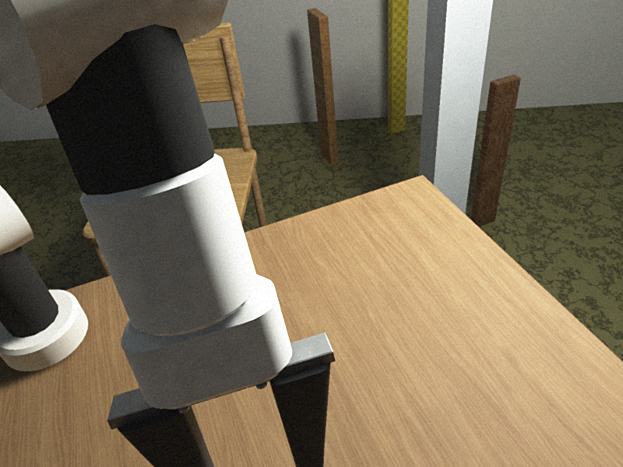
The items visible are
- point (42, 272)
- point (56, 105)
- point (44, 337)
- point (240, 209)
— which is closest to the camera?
point (56, 105)

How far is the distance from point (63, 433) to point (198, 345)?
1.139 ft

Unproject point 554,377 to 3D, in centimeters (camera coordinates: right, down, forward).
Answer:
(22.0, 13.1, 45.7)

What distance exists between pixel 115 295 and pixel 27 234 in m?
0.15

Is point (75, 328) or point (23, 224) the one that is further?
point (75, 328)

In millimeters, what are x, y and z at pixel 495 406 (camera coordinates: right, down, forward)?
(161, 152, 442)

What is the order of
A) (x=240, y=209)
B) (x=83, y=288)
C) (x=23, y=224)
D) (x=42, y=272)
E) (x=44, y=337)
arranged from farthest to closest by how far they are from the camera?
(x=42, y=272) → (x=240, y=209) → (x=83, y=288) → (x=44, y=337) → (x=23, y=224)

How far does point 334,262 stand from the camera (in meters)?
0.60

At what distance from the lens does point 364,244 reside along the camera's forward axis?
61.8 centimetres

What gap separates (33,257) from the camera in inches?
80.20

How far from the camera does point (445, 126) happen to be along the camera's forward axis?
131.3 centimetres

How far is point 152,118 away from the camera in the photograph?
0.17 metres

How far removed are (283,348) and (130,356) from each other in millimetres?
62

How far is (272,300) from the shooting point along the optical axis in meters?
0.21

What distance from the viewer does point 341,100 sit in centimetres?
258.6

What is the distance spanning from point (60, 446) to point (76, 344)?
11.0 centimetres

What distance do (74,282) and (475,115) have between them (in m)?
1.52

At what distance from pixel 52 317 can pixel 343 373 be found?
0.994 feet

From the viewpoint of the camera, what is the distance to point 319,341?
9.34 inches

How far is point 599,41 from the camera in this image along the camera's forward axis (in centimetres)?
233.7

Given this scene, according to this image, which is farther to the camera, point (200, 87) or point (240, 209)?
point (200, 87)

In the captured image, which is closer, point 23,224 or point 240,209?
point 23,224

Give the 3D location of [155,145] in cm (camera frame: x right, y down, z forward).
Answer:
(-5.2, -2.9, 16.8)
